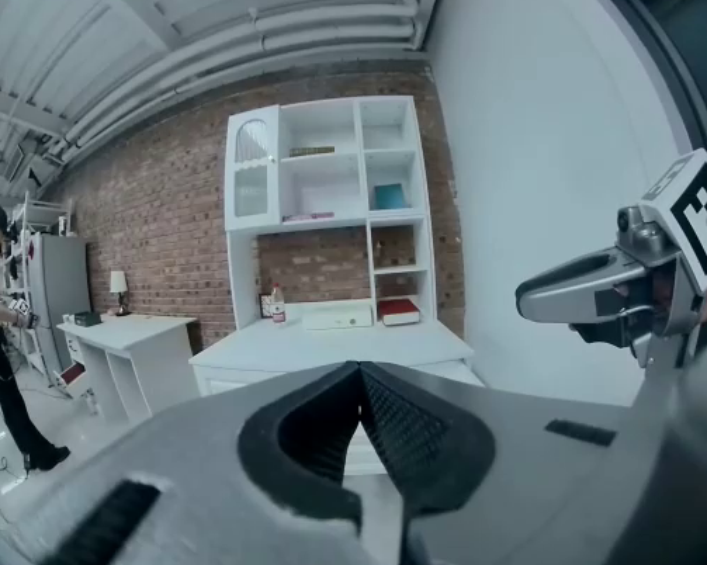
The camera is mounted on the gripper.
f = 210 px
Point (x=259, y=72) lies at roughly 1.100 m from the camera.
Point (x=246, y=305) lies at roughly 1.115 m from the camera.
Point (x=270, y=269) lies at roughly 1.292 m from the camera.
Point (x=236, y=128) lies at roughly 0.872 m from the camera.
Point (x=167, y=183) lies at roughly 1.228 m from the camera.
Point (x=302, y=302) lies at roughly 1.314 m from the camera.
